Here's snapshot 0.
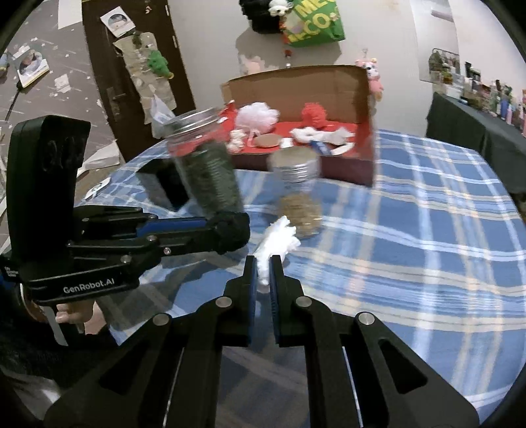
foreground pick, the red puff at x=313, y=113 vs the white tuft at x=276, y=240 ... The white tuft
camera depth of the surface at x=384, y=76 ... 822 millimeters
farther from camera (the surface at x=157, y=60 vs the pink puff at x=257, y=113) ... The surface at x=157, y=60
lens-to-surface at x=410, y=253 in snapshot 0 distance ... 142 millimeters
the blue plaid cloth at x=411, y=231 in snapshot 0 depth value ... 163 millimeters
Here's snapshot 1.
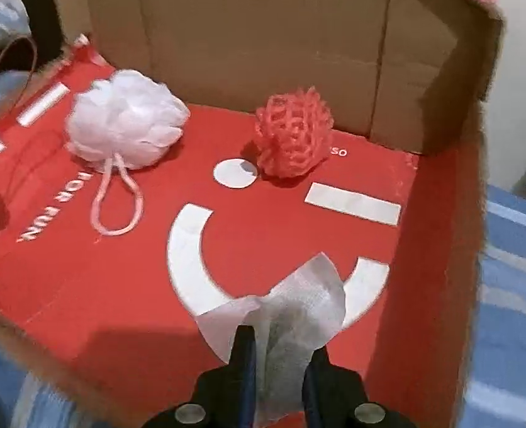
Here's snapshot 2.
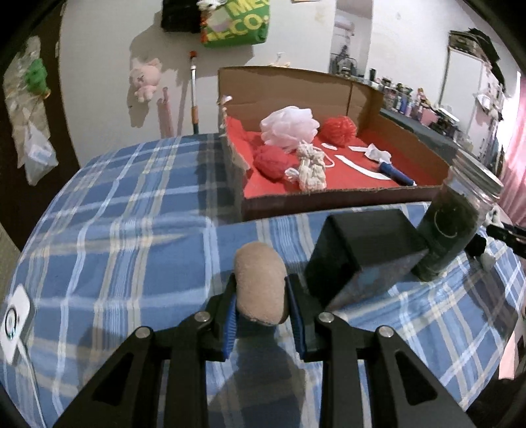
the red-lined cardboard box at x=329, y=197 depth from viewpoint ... 183 millimeters
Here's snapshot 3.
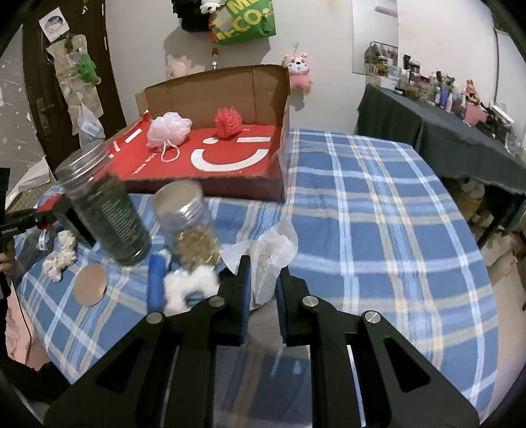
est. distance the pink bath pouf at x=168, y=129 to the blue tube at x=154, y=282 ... 307 millimeters
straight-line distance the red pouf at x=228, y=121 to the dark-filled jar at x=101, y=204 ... 279 millimeters
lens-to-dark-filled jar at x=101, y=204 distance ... 135 millimeters
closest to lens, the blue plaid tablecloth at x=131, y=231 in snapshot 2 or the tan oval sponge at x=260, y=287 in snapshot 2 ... The tan oval sponge
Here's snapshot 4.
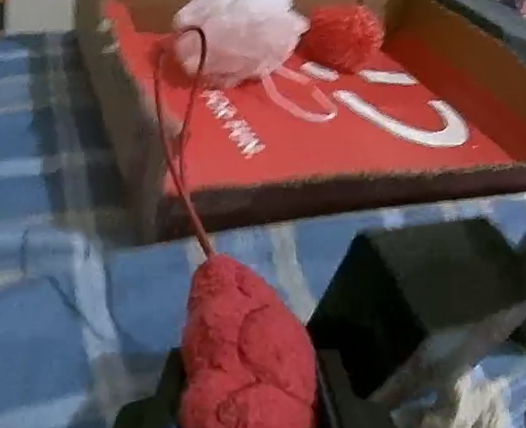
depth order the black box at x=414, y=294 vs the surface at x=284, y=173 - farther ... The surface at x=284, y=173
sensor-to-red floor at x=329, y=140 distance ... 306 millimeters
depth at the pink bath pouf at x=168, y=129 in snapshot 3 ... 342 millimeters
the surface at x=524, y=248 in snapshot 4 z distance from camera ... 215 millimeters
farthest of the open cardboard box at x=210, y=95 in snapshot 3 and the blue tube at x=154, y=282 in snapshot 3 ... The open cardboard box
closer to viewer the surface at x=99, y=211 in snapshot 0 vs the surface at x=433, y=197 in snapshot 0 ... The surface at x=99, y=211 in snapshot 0
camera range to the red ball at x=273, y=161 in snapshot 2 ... 228 millimeters
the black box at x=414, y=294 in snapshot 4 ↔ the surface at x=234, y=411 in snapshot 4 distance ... 65 millimeters
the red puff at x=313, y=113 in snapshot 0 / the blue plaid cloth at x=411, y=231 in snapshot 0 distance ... 296 millimeters
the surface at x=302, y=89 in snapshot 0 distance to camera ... 408 millimeters
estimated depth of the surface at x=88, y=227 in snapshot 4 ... 202 millimeters
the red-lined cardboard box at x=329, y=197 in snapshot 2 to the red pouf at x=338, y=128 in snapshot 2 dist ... 235 millimeters
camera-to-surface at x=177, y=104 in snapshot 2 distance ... 935 millimeters
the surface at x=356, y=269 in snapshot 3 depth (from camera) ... 164 millimeters
